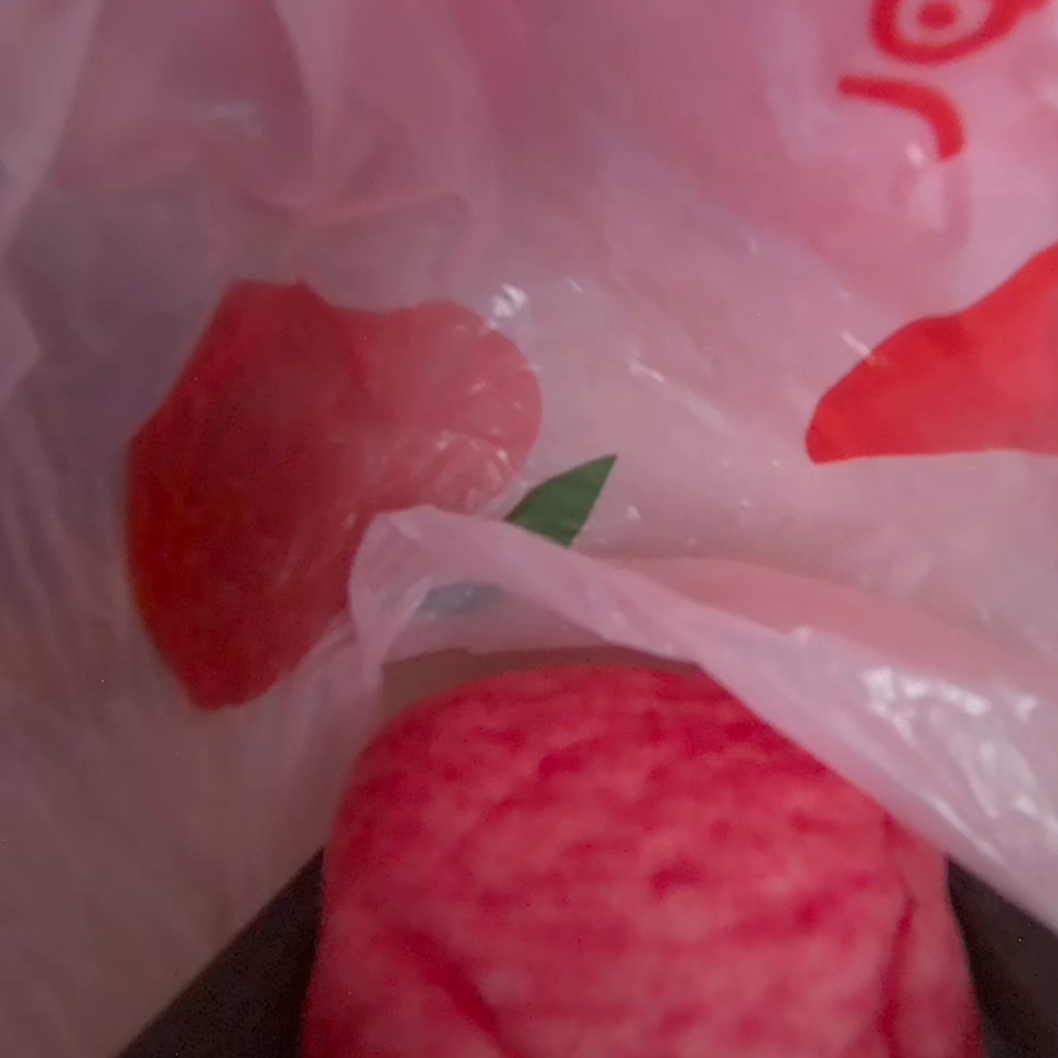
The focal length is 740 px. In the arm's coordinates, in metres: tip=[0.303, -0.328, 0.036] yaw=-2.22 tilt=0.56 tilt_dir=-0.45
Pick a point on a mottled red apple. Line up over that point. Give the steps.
Mottled red apple: at (639, 898)
Spot straight below the gripper: (636, 871)
Offset right in the image ≈ 0.005 m
Offset up in the image ≈ 0.012 m, ignoring height (the point only appears below the landing spot because of the viewpoint)
Image right, in the arm's axes = (cos(yaw), sin(yaw)) = (cos(-2.22), sin(-2.22)) = (-0.605, -0.797)
Image up, in the arm's axes = (-sin(yaw), cos(yaw)) = (0.797, -0.605)
Move = offset right · image right + offset up · image up = 0.005 · (-0.605, -0.797) + 0.012 · (0.797, -0.605) = (0.007, -0.011) m
Target = tip + move = (0.303, -0.328) + (0.007, -0.011) = (0.310, -0.339) m
Length of the move = √(0.007² + (-0.011)²) = 0.013 m
Lined up before the move (within 0.02 m)? 0.013 < 0.02, so yes
